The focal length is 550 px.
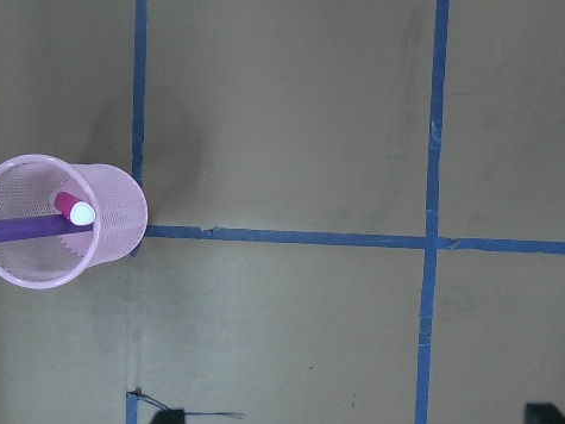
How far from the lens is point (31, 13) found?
47.2 cm

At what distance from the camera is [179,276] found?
0.47 m

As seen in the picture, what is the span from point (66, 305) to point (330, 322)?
22.8 centimetres

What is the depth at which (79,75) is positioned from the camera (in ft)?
1.54

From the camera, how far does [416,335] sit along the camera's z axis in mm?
452

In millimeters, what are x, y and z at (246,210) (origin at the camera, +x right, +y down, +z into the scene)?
(-30, -1, 462)

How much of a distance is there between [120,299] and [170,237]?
7.0cm

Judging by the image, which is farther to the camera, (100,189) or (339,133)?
(339,133)

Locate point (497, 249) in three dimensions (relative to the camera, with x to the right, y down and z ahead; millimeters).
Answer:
(174, 30, 440)

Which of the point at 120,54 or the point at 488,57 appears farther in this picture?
the point at 120,54

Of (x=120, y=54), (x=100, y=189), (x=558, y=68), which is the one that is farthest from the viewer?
(x=120, y=54)

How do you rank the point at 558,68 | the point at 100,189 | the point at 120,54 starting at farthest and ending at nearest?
1. the point at 120,54
2. the point at 558,68
3. the point at 100,189

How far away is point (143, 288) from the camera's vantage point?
476 millimetres

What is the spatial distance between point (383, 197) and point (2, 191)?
283 millimetres

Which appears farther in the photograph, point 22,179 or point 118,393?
point 118,393

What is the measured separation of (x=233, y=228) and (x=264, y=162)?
0.06 metres

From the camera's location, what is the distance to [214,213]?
46.5cm

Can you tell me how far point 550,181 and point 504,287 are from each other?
9.2 centimetres

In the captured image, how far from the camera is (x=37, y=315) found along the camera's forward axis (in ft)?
1.60

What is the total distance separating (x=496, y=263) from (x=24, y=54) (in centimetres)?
42.8

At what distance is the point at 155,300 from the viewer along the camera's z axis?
47.6cm

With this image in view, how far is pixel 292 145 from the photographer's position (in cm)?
45.4

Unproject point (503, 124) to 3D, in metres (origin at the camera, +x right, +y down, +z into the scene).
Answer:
(0.176, -0.070, 0.434)
